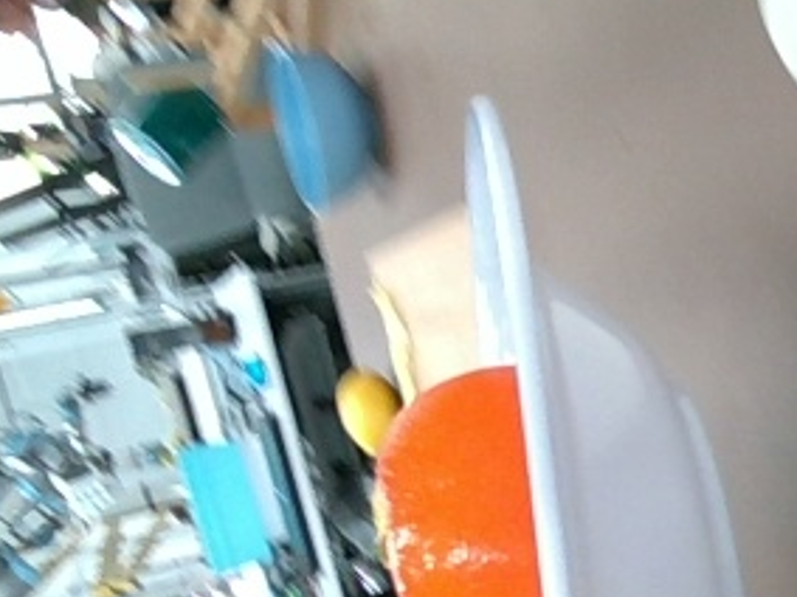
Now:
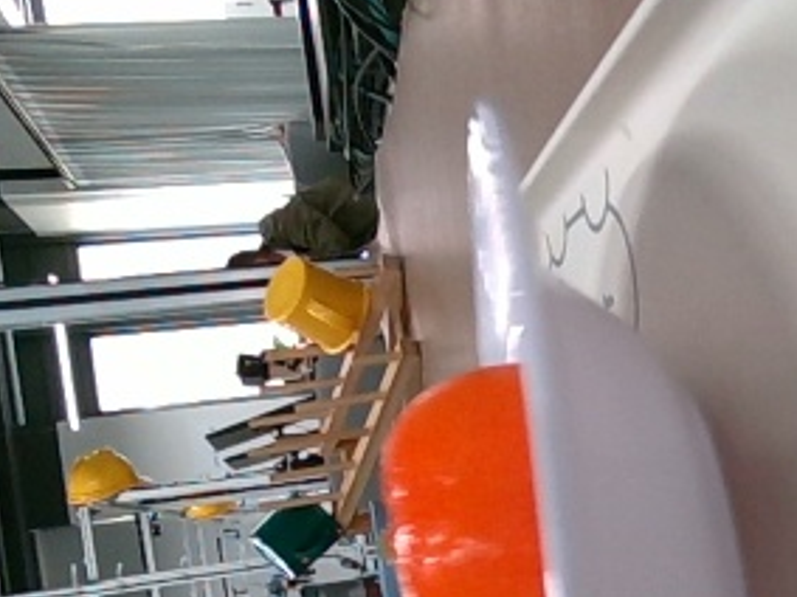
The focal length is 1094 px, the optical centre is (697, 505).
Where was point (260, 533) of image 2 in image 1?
[134, 120]
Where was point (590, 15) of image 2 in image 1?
out of view
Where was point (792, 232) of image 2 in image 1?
out of view
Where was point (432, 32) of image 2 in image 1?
out of view
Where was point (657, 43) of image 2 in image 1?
out of view
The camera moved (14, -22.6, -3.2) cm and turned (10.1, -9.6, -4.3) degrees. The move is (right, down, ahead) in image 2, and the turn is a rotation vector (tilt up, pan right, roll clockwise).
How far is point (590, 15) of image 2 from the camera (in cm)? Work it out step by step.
In image 1: out of view, so can't triangulate
Depth ≈ 29.6 cm
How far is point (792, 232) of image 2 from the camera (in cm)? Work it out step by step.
In image 1: out of view, so can't triangulate
Depth ≈ 18.6 cm
